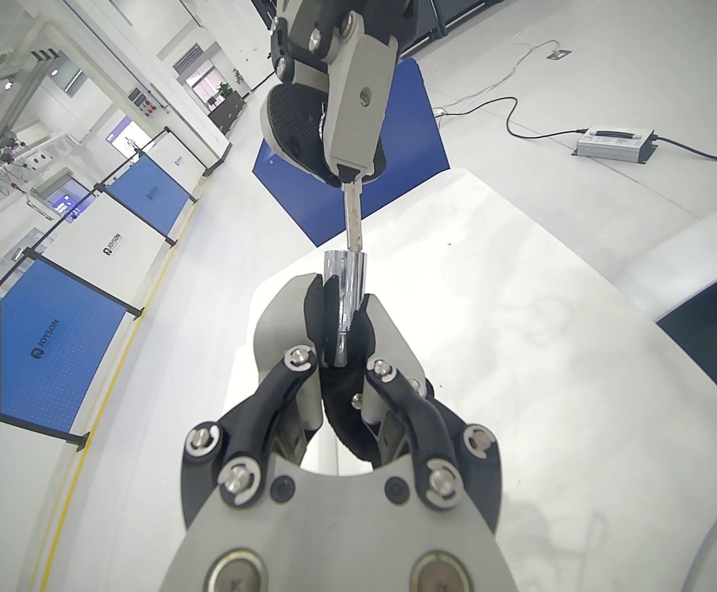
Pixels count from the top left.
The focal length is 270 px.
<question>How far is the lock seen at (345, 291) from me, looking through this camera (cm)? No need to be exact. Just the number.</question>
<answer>12</answer>
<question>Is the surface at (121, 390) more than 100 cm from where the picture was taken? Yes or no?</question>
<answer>Yes</answer>
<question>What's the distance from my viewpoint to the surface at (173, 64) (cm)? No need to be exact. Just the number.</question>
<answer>511</answer>
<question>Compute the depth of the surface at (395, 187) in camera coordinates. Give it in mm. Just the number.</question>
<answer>666</answer>
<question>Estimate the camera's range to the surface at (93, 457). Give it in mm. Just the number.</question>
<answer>1888</answer>
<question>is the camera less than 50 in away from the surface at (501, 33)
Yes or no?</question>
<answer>No</answer>
